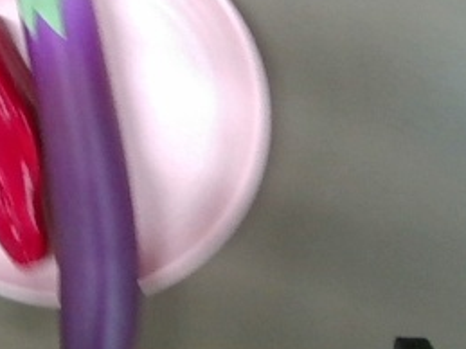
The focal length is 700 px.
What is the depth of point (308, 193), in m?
0.401
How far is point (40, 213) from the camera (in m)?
0.358
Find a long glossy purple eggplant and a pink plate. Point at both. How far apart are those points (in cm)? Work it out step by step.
Long glossy purple eggplant: at (85, 161), depth ≈ 33.0 cm
Pink plate: at (188, 80), depth ≈ 37.7 cm
Gap in the image plane ≈ 6.1 cm
Depth gap = 37.7 - 33.0 = 4.7 cm
Straight-line distance = √(gap in the image plane² + depth gap²) = √(6.1² + 4.7²) = 7.7 cm
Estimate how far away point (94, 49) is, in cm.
33.3
